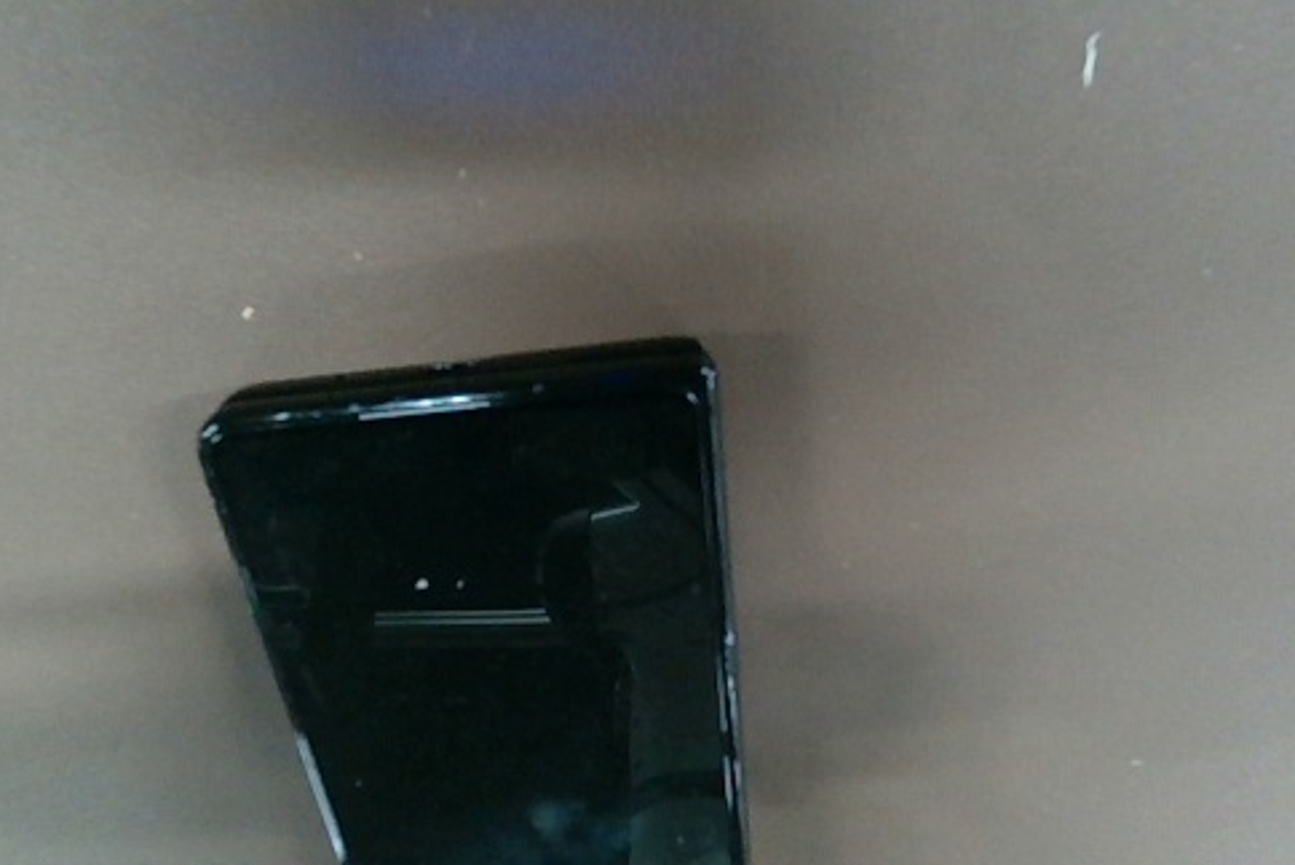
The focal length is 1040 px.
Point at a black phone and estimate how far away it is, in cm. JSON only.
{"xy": [480, 547], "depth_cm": 15.0}
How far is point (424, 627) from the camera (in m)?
0.16
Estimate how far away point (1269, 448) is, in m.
0.16
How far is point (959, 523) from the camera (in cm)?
16.3
